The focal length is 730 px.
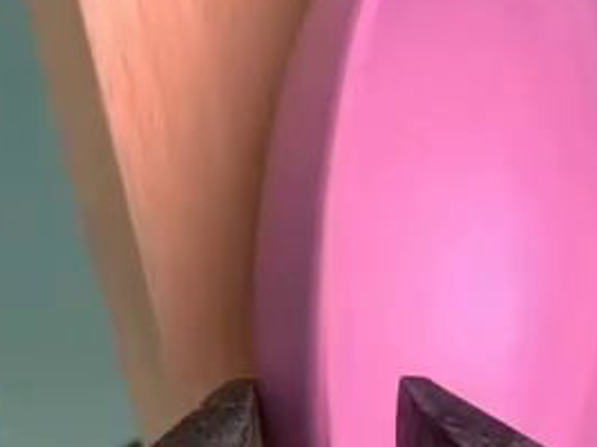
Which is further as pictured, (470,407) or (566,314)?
(566,314)

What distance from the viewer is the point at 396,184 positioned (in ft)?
0.495

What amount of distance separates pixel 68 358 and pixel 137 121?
184 millimetres

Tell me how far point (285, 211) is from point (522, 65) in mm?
105

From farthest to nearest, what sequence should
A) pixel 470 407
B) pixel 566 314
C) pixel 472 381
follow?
pixel 566 314 > pixel 472 381 > pixel 470 407

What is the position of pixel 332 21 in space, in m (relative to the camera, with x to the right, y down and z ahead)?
(0.005, -0.029, 0.107)

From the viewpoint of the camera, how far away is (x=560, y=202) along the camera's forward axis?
0.208 meters

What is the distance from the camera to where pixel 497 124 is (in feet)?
0.588

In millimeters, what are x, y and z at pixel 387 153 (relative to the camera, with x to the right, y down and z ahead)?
(18, -14, 147)

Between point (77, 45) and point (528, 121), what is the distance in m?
0.131

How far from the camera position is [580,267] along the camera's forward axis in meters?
0.219

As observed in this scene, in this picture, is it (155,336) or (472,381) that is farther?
(472,381)

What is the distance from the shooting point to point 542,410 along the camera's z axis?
0.208 m

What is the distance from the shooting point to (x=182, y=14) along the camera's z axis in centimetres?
10.2

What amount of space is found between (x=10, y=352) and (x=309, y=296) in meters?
0.178

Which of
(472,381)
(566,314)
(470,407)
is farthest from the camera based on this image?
(566,314)

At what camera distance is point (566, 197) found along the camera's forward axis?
21.0cm

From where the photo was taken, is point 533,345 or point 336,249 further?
point 533,345

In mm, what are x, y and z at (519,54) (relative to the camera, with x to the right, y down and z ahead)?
(53, -40, 180)

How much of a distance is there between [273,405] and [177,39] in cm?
5.3

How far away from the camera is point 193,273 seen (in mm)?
105

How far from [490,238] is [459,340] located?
2.8 cm

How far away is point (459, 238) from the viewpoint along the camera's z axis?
0.174 m
